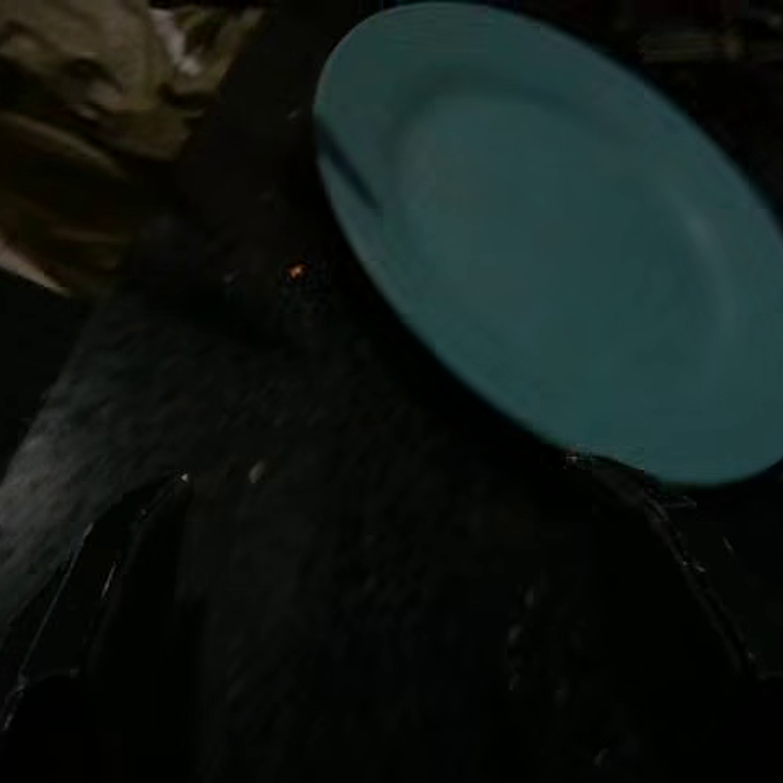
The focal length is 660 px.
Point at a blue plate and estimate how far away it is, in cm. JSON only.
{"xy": [578, 245], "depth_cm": 22.9}
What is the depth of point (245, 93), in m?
0.209
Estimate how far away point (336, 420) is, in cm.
16.4
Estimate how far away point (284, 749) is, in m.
0.126
